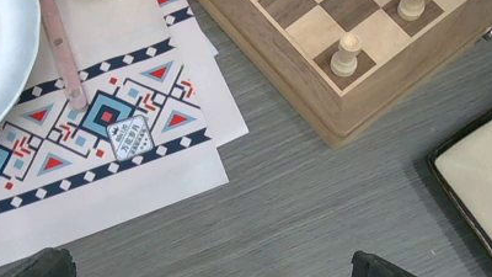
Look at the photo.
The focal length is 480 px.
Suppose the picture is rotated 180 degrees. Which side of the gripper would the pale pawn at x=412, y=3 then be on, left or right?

left

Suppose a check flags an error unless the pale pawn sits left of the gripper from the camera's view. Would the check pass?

no

